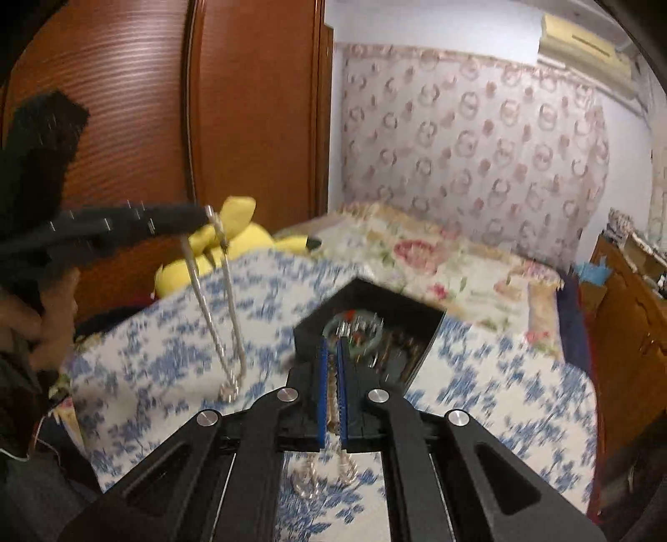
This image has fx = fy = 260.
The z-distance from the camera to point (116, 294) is 66.0 centimeters.
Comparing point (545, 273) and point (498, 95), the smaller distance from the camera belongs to point (545, 273).
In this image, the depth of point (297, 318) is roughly 35.3 centimeters.
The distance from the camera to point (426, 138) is 170.5 centimeters.
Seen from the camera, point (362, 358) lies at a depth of 27.5 centimeters.
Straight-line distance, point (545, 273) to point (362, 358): 129.8 centimeters.
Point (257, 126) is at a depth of 91.7 centimeters.
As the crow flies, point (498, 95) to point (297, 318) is 208.1 centimeters.
